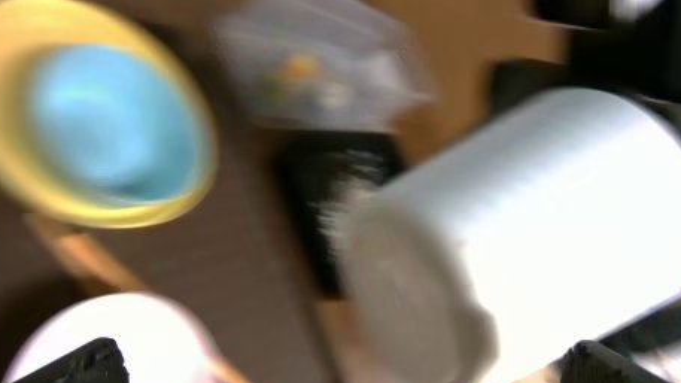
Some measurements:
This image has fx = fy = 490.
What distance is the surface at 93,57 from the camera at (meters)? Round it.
0.35

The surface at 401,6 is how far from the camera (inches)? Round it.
40

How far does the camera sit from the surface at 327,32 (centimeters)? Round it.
65

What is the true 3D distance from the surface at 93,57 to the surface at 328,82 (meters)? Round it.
0.32

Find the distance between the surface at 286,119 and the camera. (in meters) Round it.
0.55

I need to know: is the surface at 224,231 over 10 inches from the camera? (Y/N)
Y

